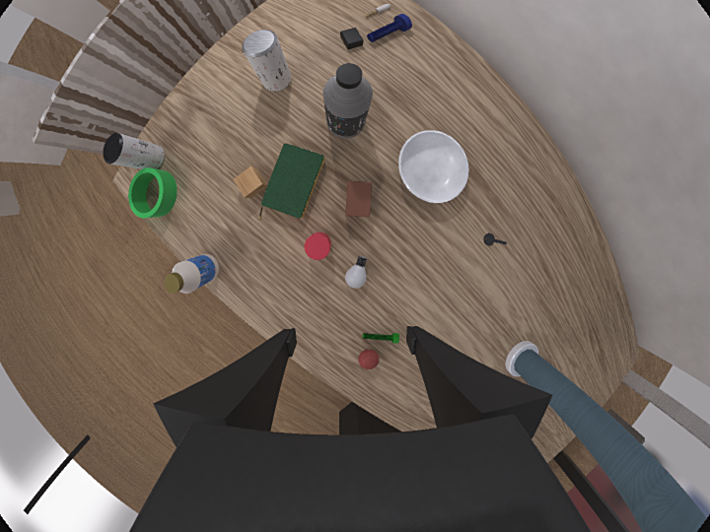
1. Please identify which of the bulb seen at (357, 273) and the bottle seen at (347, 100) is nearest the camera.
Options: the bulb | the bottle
the bottle
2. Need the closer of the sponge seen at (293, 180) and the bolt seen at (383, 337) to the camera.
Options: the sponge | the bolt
the sponge
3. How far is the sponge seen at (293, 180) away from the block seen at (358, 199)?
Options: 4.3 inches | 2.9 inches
4.3 inches
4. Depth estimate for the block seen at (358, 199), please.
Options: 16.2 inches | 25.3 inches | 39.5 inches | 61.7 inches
16.2 inches
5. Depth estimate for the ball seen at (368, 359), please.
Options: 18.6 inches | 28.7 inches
18.6 inches
